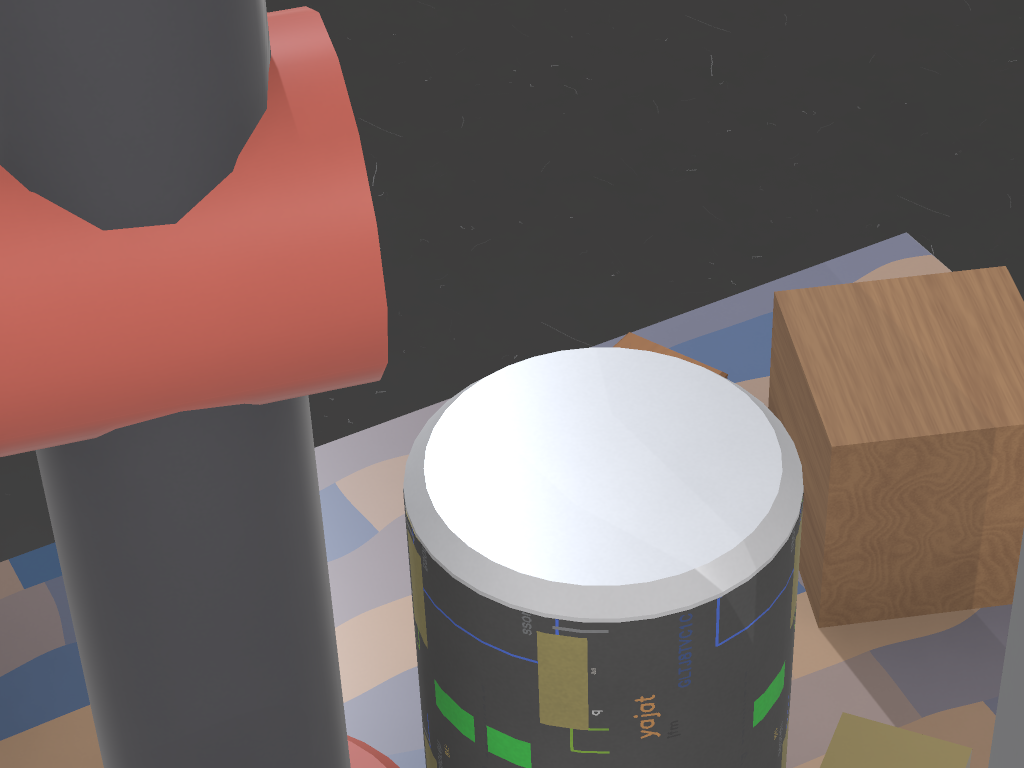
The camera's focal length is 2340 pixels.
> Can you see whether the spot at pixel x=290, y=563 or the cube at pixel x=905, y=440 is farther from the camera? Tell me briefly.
I think the cube at pixel x=905, y=440.
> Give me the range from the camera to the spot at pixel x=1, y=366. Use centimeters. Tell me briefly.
Depth: 33.4 centimeters.
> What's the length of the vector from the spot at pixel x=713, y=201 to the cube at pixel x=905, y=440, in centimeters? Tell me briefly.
162.9 centimeters
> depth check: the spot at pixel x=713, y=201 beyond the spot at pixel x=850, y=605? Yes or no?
Yes
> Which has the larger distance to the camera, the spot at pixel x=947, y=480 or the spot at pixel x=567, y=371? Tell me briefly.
The spot at pixel x=947, y=480, by depth.
